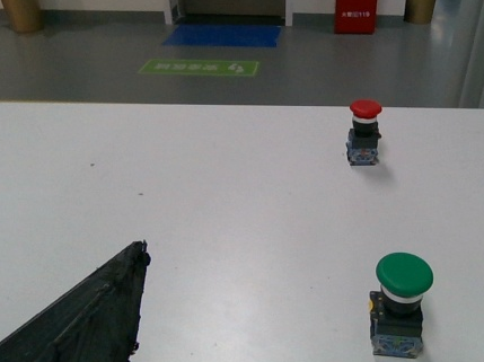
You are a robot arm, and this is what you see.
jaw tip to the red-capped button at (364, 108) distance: 0.440 m
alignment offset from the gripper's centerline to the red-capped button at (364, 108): right 0.078 m / down 0.146 m
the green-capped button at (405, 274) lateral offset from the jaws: right 0.067 m
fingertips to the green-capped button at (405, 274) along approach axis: 0.140 m
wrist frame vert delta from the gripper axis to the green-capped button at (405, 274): down 0.144 m
